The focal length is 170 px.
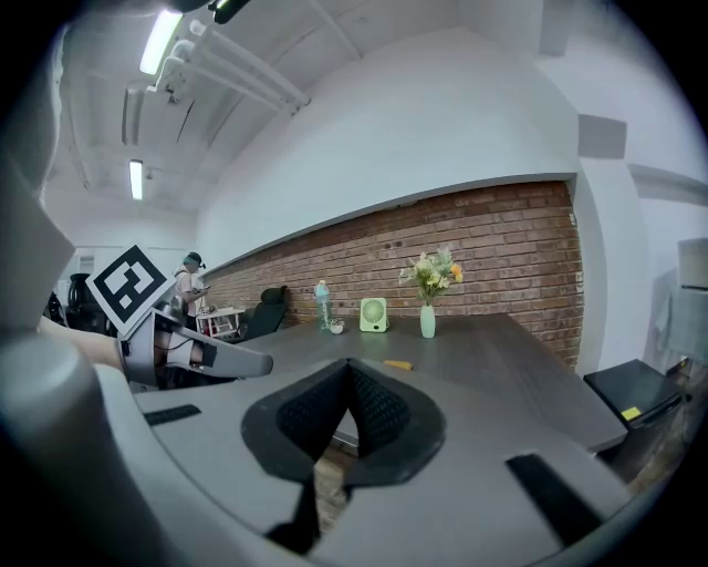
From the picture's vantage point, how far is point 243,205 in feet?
5.608

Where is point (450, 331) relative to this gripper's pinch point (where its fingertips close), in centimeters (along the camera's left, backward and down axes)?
(-41.5, -52.0, 16.7)

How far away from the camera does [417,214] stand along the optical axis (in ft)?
2.977

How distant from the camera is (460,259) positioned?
0.803 metres

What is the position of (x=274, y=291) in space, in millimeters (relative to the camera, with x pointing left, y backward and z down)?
(695, -1390, 111)

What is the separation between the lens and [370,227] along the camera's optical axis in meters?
1.066

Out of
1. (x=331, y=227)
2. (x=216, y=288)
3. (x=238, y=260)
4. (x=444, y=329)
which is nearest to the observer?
(x=444, y=329)

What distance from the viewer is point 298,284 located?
1.425 meters

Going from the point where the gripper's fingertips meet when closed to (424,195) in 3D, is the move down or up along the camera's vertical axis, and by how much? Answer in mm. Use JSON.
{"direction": "up", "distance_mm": 504}

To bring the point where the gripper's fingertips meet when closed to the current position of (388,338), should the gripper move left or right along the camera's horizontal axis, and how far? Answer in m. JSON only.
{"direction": "right", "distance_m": 0.154}

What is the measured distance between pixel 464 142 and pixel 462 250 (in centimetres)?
58.3

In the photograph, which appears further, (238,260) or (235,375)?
(238,260)

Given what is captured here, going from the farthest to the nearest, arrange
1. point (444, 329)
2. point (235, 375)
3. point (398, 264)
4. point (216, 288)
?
point (216, 288) > point (398, 264) > point (444, 329) > point (235, 375)

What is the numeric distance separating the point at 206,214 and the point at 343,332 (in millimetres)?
3966

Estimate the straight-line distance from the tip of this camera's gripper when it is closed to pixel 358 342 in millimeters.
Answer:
592

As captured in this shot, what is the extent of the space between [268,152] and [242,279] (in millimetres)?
1602

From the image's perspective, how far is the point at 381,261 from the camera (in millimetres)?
1037

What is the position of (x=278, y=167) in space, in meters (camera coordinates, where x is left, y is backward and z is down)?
(0.728, -1.356, -1.077)

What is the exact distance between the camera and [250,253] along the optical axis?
169.1 cm

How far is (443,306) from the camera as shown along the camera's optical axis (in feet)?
2.810

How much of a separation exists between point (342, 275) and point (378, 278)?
278mm

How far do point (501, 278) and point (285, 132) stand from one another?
7.185 feet

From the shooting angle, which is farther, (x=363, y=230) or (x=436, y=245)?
(x=363, y=230)

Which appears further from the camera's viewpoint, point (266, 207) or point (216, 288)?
point (216, 288)

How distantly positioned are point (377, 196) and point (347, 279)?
57.8 centimetres

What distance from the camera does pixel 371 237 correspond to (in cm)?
106.4

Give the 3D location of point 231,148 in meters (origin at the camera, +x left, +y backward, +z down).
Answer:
(1.838, -1.789, -1.966)
